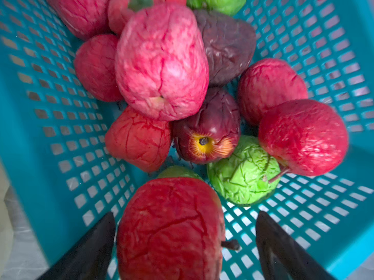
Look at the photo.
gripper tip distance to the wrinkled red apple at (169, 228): 1.4 centimetres
